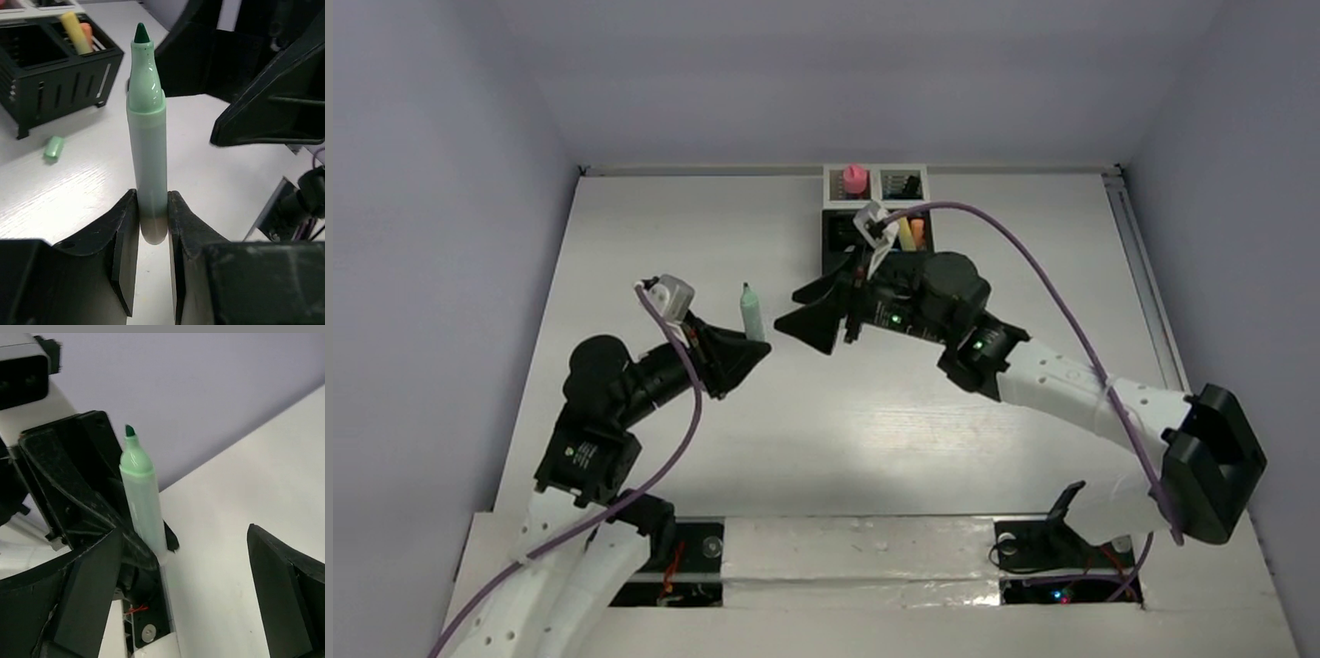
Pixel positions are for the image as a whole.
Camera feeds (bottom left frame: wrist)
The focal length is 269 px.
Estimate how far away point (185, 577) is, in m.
0.50
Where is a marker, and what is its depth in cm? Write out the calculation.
Location: (142, 502)
Endpoints: (126, 498), (158, 490)
Apparent size = √((158 − 126)² + (498 − 490)²) = 33 px
True size ≈ 2.1 cm
Distance = focal length × true size / apparent size = 269 × 2.1 / 33 = 17.1 cm
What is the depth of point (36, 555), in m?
0.43
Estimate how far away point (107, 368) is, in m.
0.53
